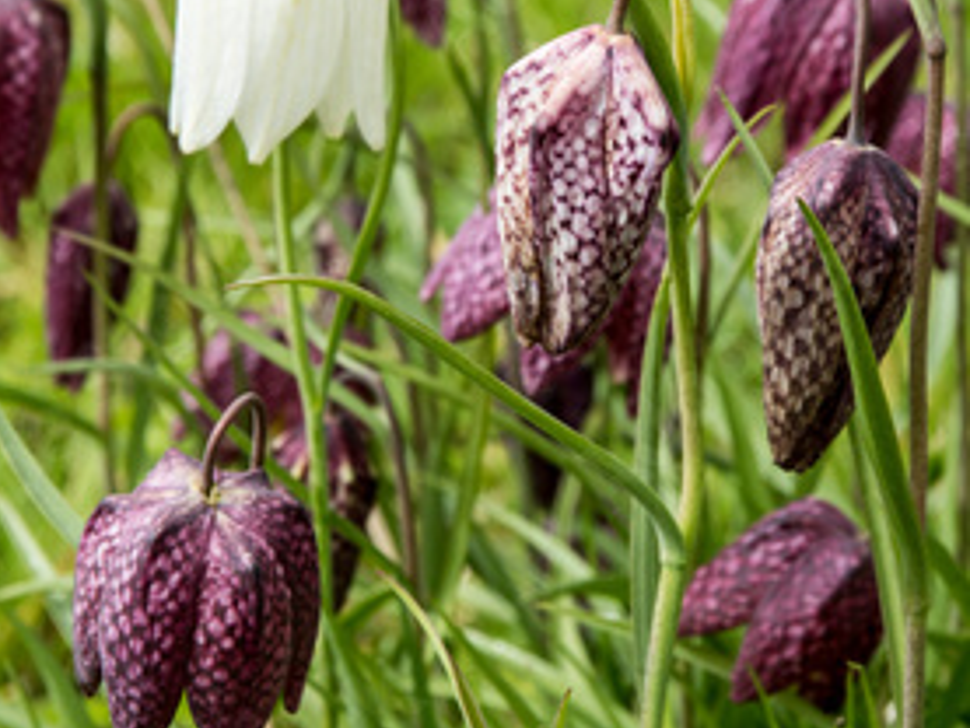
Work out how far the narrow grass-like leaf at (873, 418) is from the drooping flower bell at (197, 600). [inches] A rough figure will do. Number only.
4
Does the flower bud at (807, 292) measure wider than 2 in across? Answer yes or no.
No.
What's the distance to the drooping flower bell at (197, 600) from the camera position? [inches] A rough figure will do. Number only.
19
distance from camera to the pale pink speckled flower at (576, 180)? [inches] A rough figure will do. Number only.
17
